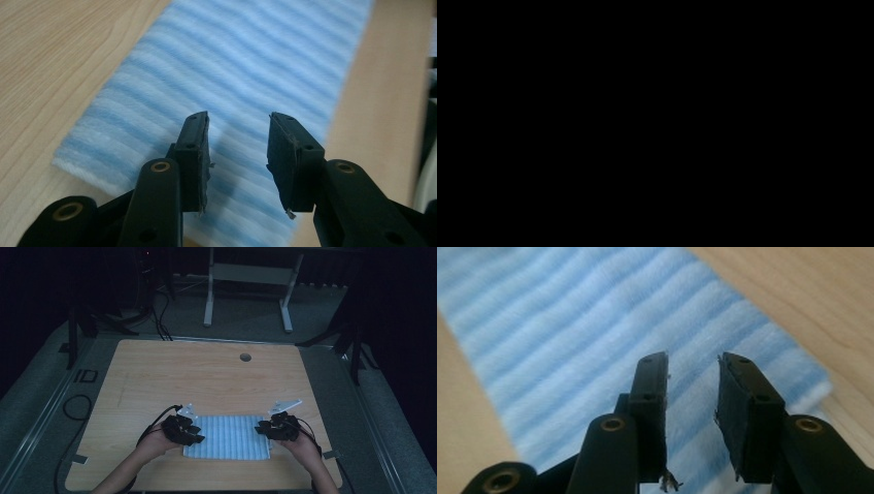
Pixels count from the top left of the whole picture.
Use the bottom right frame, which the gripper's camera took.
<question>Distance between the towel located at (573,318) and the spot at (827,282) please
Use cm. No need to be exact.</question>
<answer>16 cm or so.</answer>
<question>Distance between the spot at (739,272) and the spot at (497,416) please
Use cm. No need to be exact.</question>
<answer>17 cm or so.</answer>
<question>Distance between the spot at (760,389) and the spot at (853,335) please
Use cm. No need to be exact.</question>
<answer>12 cm or so.</answer>
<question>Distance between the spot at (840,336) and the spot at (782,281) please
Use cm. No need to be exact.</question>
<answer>5 cm or so.</answer>
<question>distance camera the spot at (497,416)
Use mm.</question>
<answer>Depth: 170 mm.</answer>
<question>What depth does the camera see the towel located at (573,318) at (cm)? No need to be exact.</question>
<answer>It's roughly 19 cm from the lens.</answer>
